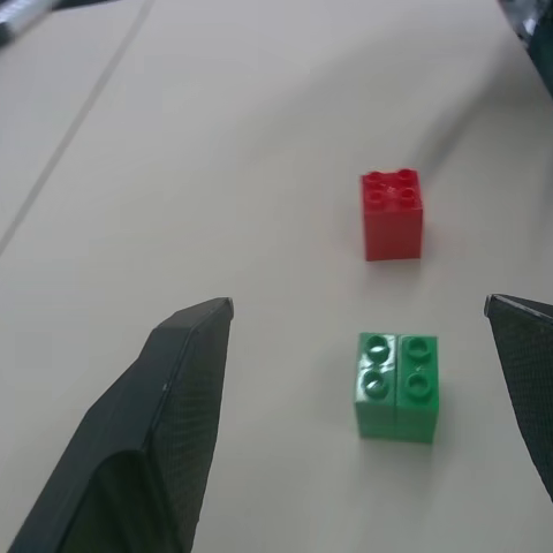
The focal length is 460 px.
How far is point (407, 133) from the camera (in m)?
0.321
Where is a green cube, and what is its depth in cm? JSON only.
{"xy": [375, 391], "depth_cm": 16.8}
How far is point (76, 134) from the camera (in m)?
0.391
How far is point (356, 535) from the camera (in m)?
0.166
